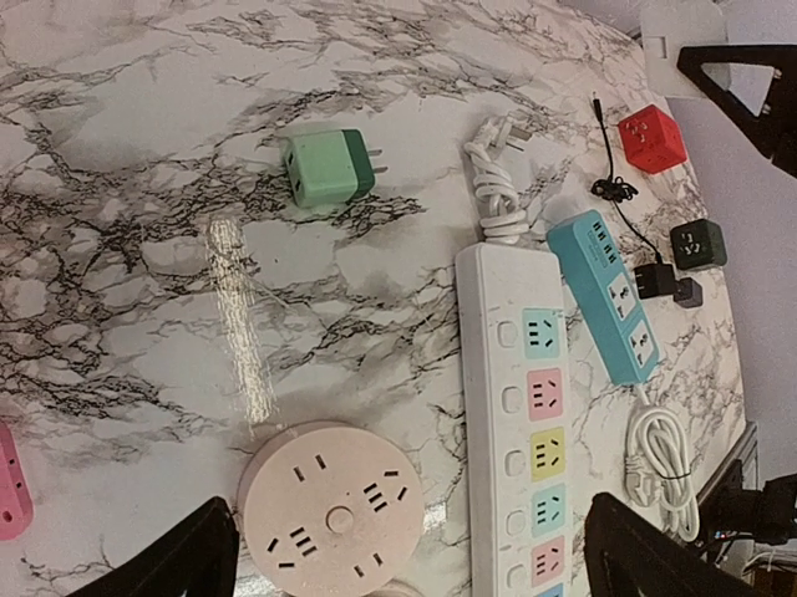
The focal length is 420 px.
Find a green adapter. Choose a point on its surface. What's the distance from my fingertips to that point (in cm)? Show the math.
Where the fingertips would meet: at (410, 525), depth ≈ 9.3 cm
Green adapter: at (330, 171), depth ≈ 23.0 cm
Ahead = object depth - fingertip depth = 23.0 - 9.3 = 13.7 cm
Right of the fingertips ≈ -4.4 cm
Down from the fingertips ≈ -13.1 cm
Distance = √(ahead² + right² + down²) = √(13.7² + (-4.4)² + (-13.1)²) = 19.5 cm
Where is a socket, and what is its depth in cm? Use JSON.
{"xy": [546, 404], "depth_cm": 27.0}
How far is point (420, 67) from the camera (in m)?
0.311
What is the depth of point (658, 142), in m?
0.397
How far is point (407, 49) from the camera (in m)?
0.309
